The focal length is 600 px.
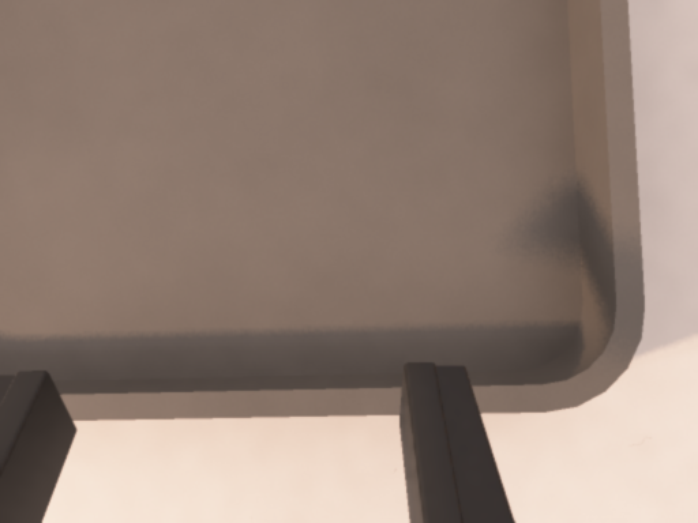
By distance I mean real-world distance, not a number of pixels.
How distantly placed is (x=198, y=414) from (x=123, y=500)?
0.176ft

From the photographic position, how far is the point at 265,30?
0.182 meters

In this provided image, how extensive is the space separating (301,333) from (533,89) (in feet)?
0.326

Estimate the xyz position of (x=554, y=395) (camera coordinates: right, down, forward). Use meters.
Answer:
(0.050, 0.033, 0.147)

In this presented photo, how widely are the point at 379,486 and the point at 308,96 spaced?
119 millimetres

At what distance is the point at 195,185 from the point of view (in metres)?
0.181

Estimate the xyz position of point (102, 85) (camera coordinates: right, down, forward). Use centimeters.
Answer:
(-7.6, -5.5, 18.5)

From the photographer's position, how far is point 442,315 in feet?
0.573

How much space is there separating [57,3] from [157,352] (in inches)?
4.47

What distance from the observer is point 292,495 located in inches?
7.00

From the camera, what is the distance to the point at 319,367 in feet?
0.578

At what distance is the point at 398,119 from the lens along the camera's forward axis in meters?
0.178

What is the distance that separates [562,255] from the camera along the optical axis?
0.173m

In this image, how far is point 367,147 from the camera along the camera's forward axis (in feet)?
0.585
